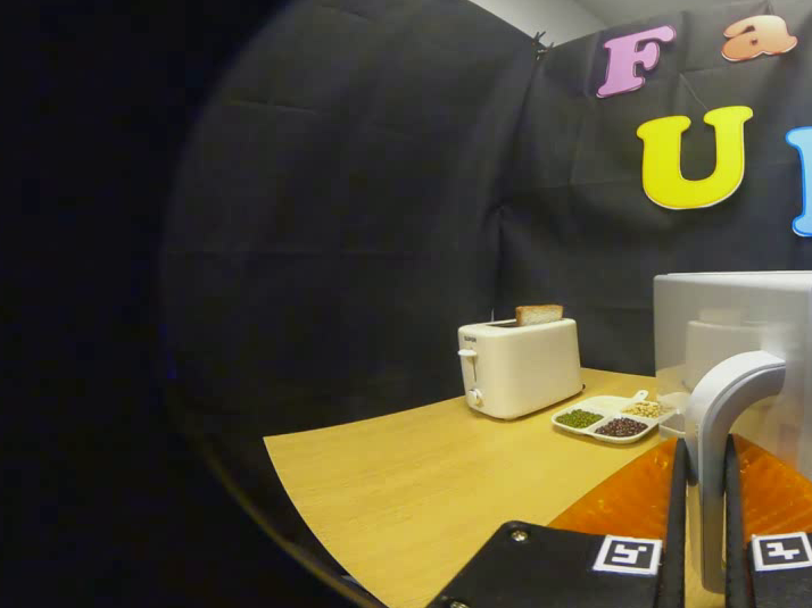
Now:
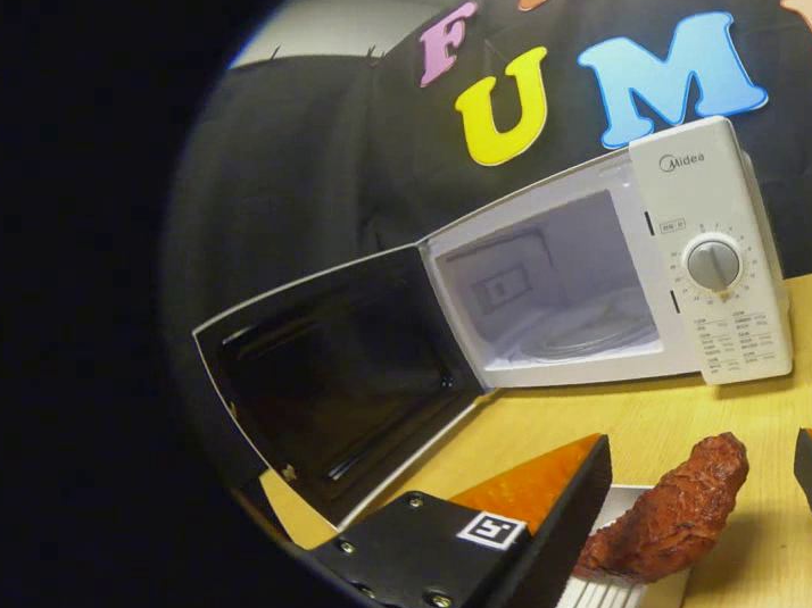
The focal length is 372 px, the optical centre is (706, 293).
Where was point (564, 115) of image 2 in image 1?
[753, 184]
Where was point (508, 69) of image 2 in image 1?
[707, 117]
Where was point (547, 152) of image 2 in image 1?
[731, 215]
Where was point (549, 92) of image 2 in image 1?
[747, 157]
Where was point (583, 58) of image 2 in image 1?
[791, 136]
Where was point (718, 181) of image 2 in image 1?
out of view
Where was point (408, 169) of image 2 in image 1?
[561, 176]
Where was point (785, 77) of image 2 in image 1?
out of view
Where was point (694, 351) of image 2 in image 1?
out of view
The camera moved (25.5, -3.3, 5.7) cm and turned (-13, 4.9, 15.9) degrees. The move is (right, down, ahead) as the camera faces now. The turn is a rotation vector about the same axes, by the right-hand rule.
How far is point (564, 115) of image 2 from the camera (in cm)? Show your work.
In image 1: (753, 184)
Lens distortion: too large to triangulate
Estimated depth: about 68.0 cm
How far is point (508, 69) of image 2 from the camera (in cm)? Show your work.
In image 1: (707, 117)
Lens distortion: too large to triangulate
Estimated depth: about 66.8 cm
